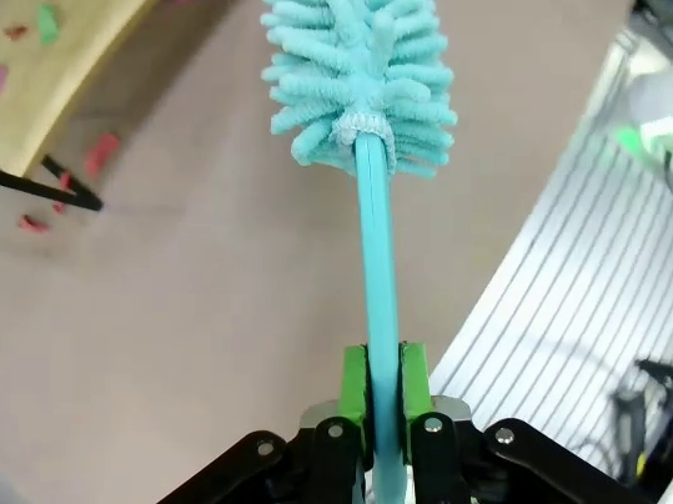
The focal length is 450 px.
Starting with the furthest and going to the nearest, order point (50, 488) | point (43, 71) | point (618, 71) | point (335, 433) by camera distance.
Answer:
1. point (618, 71)
2. point (50, 488)
3. point (43, 71)
4. point (335, 433)

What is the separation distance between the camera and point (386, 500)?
0.12 metres

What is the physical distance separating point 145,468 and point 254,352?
0.20m

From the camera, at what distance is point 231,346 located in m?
0.46

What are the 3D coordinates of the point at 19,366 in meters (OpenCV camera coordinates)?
(-0.384, 0.139, 0.442)

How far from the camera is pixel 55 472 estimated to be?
17.31 inches

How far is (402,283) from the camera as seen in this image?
0.47 metres

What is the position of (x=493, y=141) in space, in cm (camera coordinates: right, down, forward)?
(17.5, -12.3, 47.6)

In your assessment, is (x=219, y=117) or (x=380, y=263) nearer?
(x=380, y=263)

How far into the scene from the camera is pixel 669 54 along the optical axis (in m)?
1.48

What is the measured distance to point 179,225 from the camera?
45.6 cm

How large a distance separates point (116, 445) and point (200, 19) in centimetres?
50.0

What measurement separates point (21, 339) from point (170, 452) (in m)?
0.22

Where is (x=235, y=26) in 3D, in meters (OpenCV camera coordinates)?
(-0.117, -0.255, 0.464)

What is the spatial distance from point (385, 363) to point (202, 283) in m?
0.36

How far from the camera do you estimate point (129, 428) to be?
0.45 m

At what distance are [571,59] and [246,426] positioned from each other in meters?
0.58

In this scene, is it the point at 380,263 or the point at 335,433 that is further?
the point at 380,263

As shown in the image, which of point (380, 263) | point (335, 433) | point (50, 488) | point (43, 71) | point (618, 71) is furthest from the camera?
point (618, 71)

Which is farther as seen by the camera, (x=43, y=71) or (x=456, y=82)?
(x=456, y=82)

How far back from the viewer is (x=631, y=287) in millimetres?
630

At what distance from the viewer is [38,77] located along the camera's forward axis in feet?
0.96

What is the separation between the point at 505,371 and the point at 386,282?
56.2 cm
